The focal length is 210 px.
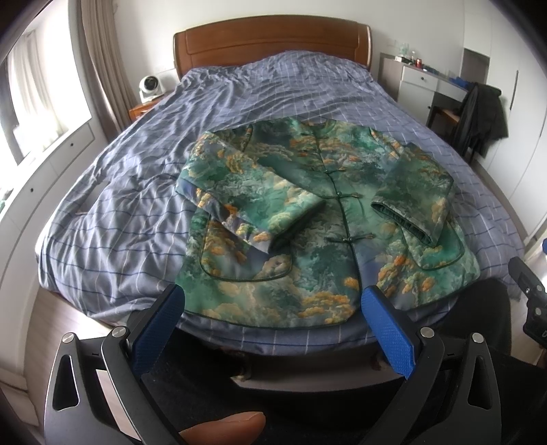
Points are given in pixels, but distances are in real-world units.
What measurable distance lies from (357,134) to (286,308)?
58.4 cm

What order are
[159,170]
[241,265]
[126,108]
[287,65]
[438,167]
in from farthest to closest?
[126,108] > [287,65] > [159,170] > [438,167] > [241,265]

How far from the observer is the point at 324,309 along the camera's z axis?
27.7 cm

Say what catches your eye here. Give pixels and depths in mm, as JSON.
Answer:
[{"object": "jacket", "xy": [308, 219], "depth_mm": 354}]

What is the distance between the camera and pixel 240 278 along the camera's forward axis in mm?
294

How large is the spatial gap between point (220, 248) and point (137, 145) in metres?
0.716

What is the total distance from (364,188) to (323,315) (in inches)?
10.74

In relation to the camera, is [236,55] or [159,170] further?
[236,55]

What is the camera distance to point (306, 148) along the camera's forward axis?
0.558 m

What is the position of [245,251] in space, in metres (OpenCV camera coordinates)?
(-0.042, 0.037, 0.329)

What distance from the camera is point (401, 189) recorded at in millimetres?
375

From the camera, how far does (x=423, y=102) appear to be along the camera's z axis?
1.394 meters

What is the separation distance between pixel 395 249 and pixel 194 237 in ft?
1.130

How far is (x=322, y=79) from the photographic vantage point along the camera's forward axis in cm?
131.1

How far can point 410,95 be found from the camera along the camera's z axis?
1393 mm

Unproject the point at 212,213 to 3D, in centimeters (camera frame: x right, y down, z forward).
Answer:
(-10.3, -2.4, 35.9)

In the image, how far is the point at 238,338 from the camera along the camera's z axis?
292mm

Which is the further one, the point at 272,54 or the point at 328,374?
the point at 272,54
